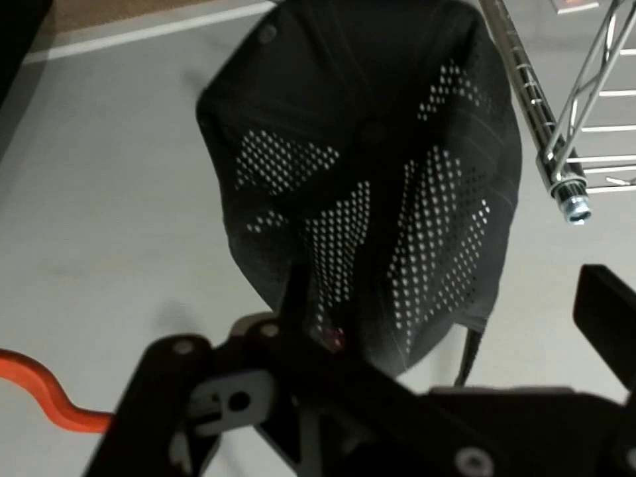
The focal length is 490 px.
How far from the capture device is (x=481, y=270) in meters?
0.222

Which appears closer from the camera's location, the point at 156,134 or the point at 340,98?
the point at 340,98

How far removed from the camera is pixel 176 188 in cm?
91.7

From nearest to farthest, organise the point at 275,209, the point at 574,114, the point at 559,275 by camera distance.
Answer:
the point at 275,209 → the point at 574,114 → the point at 559,275

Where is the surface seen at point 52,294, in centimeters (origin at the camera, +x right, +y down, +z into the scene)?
(-44.3, 9.4, 85.8)

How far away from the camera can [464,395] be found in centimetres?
9.2

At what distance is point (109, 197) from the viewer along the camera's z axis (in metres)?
0.949

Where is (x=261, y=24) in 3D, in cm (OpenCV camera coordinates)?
(-2.7, -10.2, 23.6)

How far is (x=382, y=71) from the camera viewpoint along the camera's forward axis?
0.221 meters

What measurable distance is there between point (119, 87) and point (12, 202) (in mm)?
333

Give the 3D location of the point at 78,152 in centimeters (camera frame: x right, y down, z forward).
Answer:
(-48.9, -17.6, 104.5)

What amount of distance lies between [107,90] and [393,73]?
42.53 inches

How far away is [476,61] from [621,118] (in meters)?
0.662

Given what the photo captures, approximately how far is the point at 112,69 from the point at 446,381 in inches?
40.57

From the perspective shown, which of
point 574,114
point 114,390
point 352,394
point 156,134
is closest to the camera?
point 352,394

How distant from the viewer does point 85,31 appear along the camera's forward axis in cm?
129.2

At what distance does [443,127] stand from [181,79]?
100.2 centimetres

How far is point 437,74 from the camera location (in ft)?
0.687

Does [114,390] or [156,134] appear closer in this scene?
[114,390]

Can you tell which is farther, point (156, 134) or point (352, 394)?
point (156, 134)

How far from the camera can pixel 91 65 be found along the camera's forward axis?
1.210 metres

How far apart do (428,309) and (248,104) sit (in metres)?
0.131

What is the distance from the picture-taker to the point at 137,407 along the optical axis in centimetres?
9.2
